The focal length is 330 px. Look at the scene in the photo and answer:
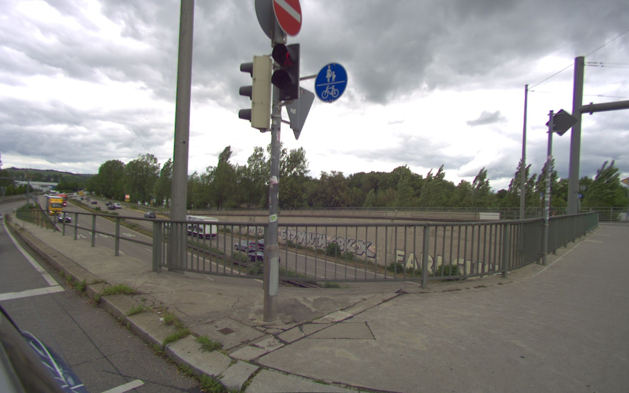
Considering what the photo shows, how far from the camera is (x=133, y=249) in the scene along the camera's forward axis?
136ft

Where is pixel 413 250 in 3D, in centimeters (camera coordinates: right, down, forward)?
(1140, 588, 3585)

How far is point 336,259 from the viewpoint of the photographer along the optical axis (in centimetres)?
4221

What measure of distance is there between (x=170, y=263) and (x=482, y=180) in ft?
126

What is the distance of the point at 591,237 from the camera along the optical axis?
13.7 meters

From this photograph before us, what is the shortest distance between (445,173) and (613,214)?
18196 millimetres

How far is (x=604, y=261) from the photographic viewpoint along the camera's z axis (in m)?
7.62

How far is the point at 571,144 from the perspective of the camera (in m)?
14.6

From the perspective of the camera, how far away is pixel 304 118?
4.61m

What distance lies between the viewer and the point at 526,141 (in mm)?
28406

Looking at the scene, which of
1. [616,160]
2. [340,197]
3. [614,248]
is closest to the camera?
[614,248]

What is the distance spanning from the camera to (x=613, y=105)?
1369 centimetres

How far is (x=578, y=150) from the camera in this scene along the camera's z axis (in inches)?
568

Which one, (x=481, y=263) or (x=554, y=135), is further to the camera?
(x=481, y=263)

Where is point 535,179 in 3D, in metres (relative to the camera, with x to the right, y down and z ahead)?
(29.80, -2.07, 43.12)

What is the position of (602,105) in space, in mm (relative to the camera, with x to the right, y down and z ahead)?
(12477, -3702, 13908)

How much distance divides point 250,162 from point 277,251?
39.8m

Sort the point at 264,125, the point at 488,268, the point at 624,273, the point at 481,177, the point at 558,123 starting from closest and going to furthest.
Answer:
1. the point at 264,125
2. the point at 624,273
3. the point at 558,123
4. the point at 488,268
5. the point at 481,177

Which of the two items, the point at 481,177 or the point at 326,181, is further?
the point at 326,181

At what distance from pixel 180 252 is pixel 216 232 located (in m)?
39.1

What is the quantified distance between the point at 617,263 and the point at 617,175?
117ft

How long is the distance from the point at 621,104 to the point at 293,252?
37.8m

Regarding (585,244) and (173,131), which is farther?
(585,244)
